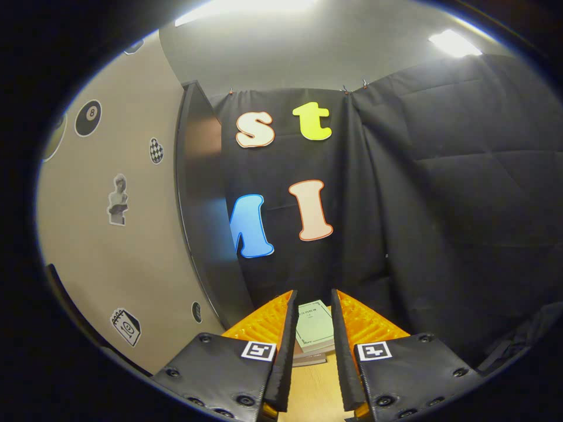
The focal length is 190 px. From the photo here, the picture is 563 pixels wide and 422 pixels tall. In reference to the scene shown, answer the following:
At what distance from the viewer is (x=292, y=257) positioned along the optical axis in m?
0.852

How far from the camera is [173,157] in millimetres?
288

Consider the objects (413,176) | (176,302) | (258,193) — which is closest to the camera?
(176,302)

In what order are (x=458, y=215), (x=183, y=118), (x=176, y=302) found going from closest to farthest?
1. (x=176, y=302)
2. (x=183, y=118)
3. (x=458, y=215)

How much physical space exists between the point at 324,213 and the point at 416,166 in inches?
19.11

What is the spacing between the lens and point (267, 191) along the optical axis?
0.841m

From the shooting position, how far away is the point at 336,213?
881 millimetres

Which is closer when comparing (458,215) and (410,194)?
(458,215)

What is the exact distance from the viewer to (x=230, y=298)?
41.6cm

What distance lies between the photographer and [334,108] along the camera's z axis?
2.975ft

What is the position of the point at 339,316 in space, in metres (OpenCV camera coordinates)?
(0.032, 0.072, 0.092)

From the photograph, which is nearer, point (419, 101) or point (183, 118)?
point (183, 118)

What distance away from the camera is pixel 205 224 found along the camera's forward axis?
0.391 m

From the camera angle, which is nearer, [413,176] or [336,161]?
[413,176]

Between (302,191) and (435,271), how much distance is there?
2.282ft

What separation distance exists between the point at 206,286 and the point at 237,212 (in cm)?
49.1

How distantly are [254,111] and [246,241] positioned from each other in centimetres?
72.4

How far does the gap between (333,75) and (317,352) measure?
1668 mm

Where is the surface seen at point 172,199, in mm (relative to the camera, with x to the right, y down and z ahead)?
(-188, -23, 284)

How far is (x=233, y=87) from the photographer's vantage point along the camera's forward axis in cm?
82.6

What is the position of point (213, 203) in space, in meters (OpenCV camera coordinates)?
(-0.179, -0.022, 0.467)

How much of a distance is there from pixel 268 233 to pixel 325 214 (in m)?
0.287

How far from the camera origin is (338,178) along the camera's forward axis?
0.882 meters
